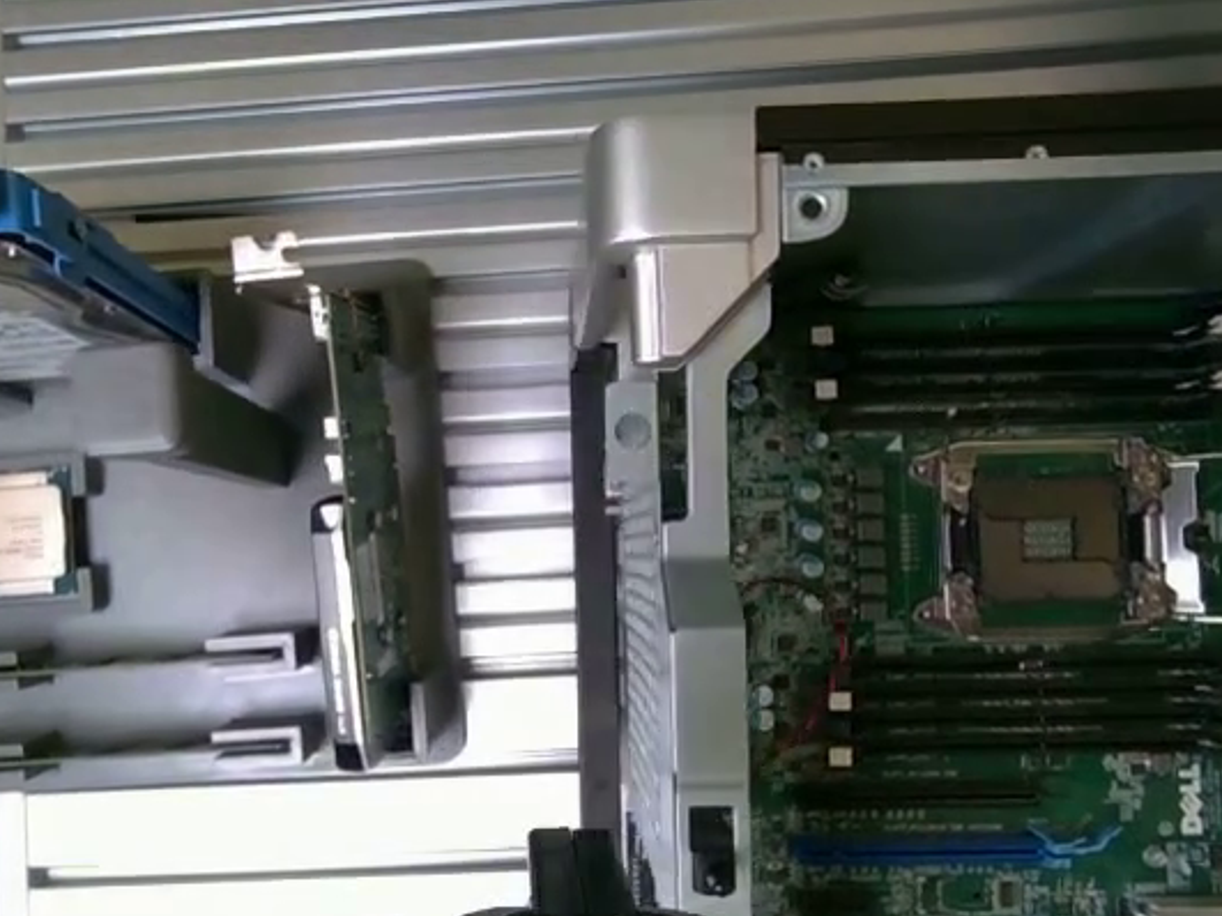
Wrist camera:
[request] Bucketing x into two bins where bin 0 is the right half, which does the CPU socket at (1048,521) fall in, column 0 or column 1?
[reply] column 0
[request] If a crop mistakenly cut the CPU socket at (1048,521) out of the photo, which half was kept, right or left?
[reply] left
